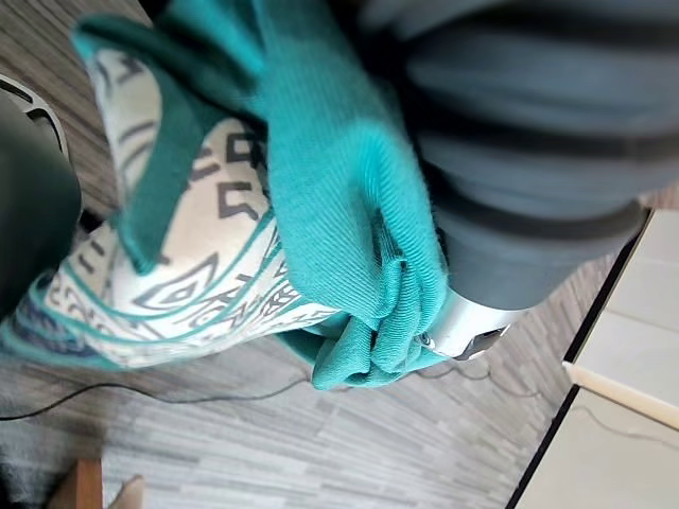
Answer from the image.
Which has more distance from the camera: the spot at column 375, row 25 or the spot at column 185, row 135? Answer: The spot at column 185, row 135
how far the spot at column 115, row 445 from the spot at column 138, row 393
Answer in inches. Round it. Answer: 6 inches
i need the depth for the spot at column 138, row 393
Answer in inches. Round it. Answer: 32 inches
